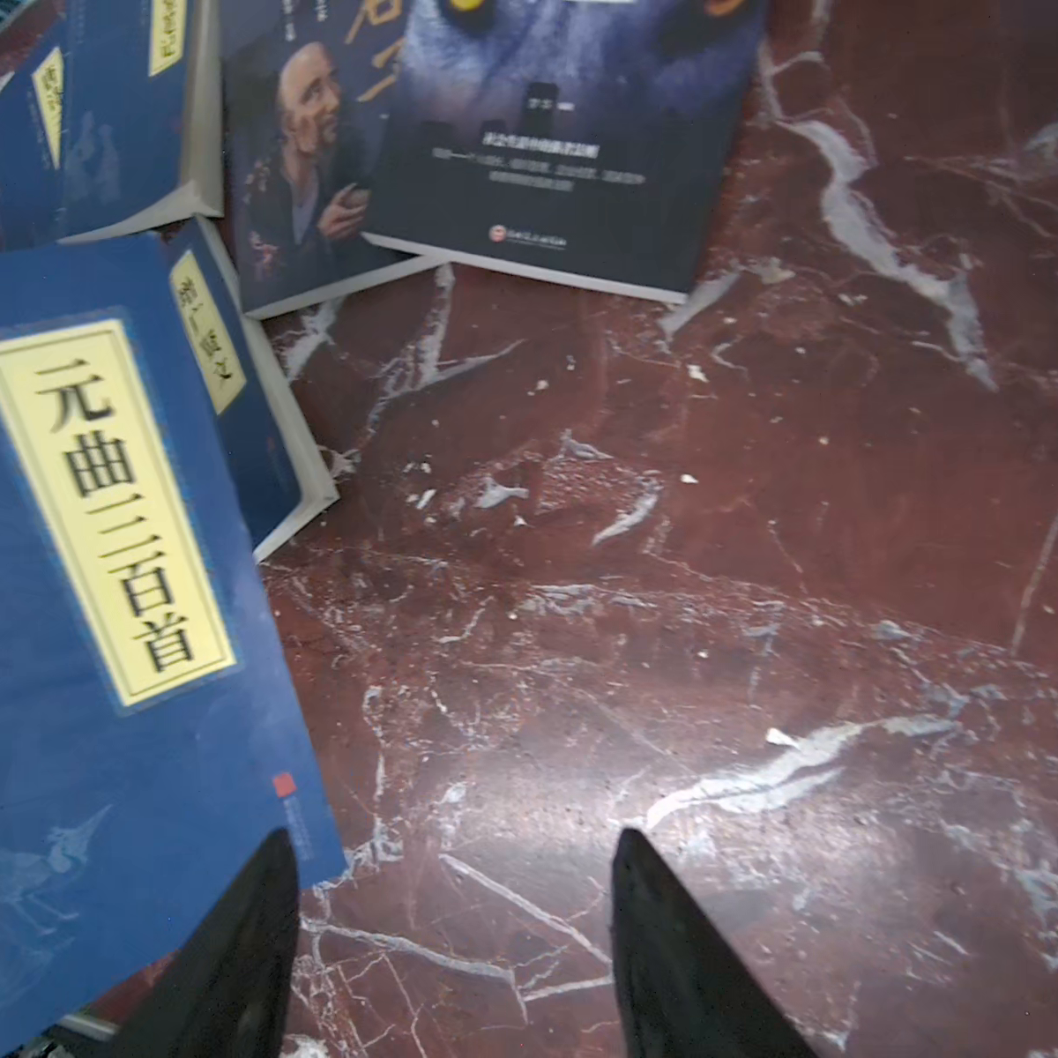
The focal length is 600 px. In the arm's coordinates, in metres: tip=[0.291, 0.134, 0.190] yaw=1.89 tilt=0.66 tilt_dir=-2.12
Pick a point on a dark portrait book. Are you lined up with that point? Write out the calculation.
Dark portrait book: at (566, 108)
Spot straight below the gripper: (638, 657)
Gap right in the image ≈ -0.024 m
Gap up in the image ≈ 0.212 m
Image right, in the arm's axes = (cos(yaw), sin(yaw)) = (cos(1.89), sin(1.89)) = (-0.314, 0.949)
Image up, in the arm's axes = (-sin(yaw), cos(yaw)) = (-0.949, -0.314)
Move = gap right * image right + gap up * image up = -0.024 * (-0.314, 0.949) + 0.212 * (-0.949, -0.314) = (-0.194, -0.089) m
Target = tip + move = (0.291, 0.134) + (-0.194, -0.089) = (0.097, 0.045) m
Length of the move = sqrt((-0.194)^2 + (-0.089)^2) = 0.213 m
Lined up (within 0.02 m)? 0.213 >= 0.02, so no
